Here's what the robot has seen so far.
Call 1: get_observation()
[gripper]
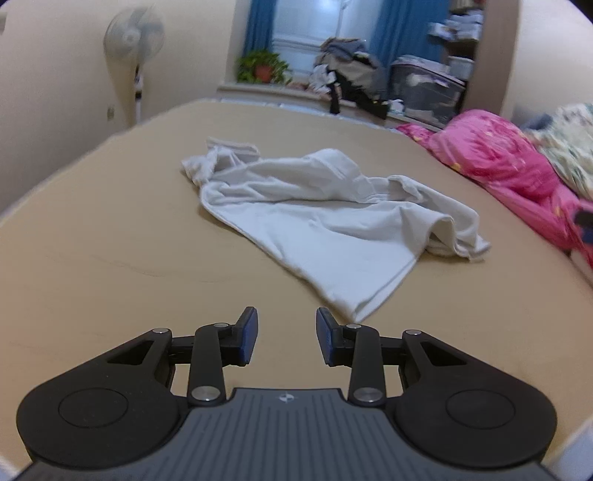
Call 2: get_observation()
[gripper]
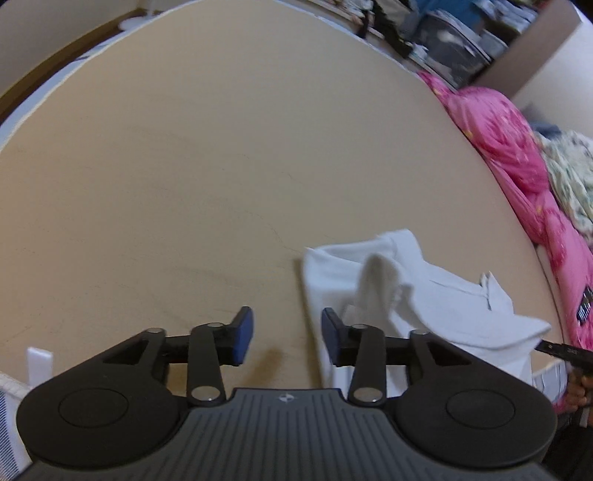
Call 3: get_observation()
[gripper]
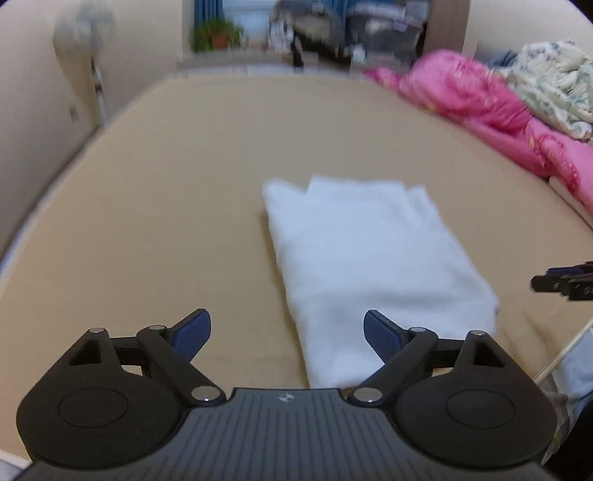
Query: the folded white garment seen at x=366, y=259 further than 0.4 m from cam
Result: No
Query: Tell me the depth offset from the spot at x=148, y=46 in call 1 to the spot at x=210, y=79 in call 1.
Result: About 0.43 m further away.
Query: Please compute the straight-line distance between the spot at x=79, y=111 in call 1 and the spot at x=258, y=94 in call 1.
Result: roughly 1.30 m
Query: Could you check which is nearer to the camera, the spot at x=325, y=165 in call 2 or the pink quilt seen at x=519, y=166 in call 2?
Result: The spot at x=325, y=165 in call 2 is closer to the camera.
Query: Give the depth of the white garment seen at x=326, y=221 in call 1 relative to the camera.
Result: About 0.37 m from the camera.
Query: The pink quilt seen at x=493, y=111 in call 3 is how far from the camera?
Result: Approximately 0.82 m.
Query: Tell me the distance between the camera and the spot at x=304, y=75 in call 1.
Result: About 2.01 m.
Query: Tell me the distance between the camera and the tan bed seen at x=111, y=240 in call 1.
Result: Maybe 0.30 m.
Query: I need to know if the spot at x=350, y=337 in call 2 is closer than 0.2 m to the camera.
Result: Yes
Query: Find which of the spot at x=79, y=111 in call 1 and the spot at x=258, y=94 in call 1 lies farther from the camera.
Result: That would be the spot at x=258, y=94 in call 1.
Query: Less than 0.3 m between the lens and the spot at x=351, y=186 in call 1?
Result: No
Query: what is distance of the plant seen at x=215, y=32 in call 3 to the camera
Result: It's about 1.70 m away.
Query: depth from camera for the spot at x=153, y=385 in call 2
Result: The spot at x=153, y=385 in call 2 sits about 0.06 m away.
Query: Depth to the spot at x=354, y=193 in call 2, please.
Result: Estimated at 0.33 m.
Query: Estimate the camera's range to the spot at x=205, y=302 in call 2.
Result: About 0.19 m.
